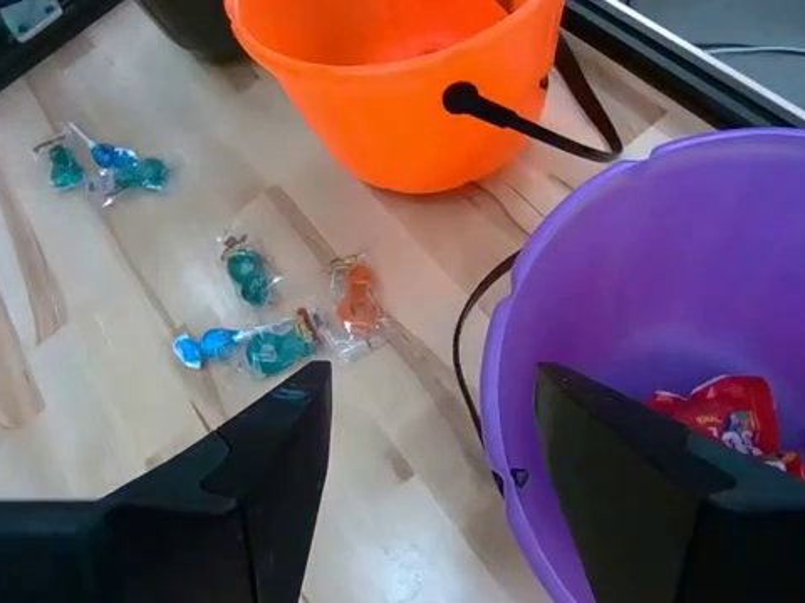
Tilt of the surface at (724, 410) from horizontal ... 26 deg
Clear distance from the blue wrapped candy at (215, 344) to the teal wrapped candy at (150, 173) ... 13.6 cm
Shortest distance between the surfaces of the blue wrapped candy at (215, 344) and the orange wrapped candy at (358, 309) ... 5.7 cm
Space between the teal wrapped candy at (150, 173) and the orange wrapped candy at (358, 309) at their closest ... 16.7 cm
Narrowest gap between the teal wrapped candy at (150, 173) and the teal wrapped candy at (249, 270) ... 9.7 cm
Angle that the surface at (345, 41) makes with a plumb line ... 10 deg
